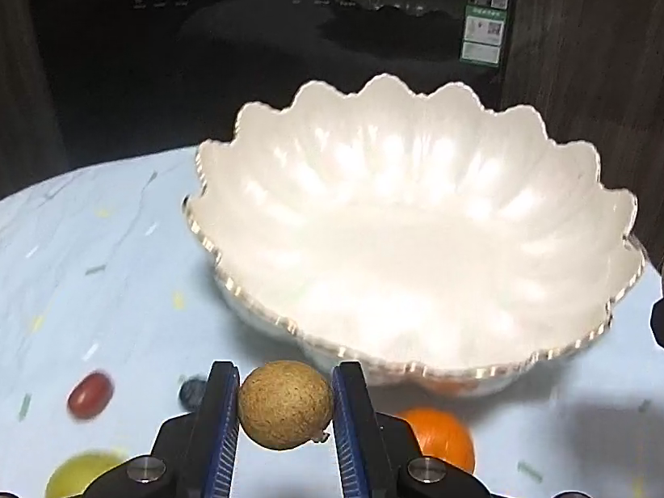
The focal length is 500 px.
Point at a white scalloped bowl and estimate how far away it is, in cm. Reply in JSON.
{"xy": [413, 231], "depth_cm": 34.4}
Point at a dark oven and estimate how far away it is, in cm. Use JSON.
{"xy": [275, 41], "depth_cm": 52.0}
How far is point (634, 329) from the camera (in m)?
0.265
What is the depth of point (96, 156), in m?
0.687
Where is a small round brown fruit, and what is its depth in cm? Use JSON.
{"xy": [285, 405], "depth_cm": 10.5}
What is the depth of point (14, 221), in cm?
37.0
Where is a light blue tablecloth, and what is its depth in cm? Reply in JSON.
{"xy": [9, 292], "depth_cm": 31.2}
